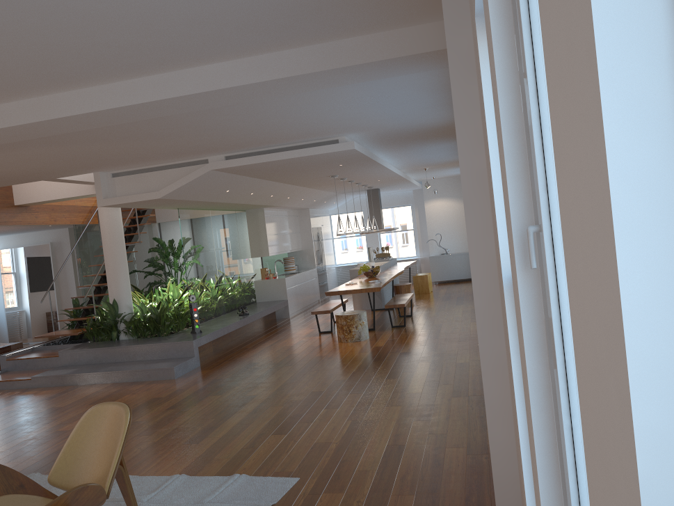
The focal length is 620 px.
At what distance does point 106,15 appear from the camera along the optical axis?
3.11 meters

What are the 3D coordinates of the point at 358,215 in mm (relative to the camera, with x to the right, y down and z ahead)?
(606, -1058, 17379)

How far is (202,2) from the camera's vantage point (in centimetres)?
309

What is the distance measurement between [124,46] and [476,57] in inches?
81.6

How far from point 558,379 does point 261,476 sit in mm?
3219

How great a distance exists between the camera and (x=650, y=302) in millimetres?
381

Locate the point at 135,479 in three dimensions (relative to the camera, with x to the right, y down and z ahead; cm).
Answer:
(-143, 160, 435)

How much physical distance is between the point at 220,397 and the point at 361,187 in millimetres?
7823

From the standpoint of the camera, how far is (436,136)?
8159mm

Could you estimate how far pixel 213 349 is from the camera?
31.3ft

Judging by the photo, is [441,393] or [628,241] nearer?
[628,241]

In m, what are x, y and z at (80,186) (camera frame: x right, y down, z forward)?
(-3.84, -1.00, 9.19)

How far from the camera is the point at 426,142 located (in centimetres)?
867

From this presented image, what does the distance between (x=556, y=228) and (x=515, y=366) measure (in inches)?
49.6

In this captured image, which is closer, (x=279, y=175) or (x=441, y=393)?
(x=441, y=393)

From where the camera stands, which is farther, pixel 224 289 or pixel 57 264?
pixel 57 264

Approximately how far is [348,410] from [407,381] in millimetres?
994

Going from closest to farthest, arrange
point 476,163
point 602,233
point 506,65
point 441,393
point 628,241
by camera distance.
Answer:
point 628,241, point 602,233, point 506,65, point 476,163, point 441,393

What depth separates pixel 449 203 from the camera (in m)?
16.2

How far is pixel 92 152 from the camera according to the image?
21.1ft

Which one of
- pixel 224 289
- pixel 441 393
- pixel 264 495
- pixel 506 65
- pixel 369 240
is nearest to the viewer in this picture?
pixel 506 65

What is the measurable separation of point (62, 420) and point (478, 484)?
4479 mm

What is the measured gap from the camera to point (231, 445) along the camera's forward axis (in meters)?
4.88
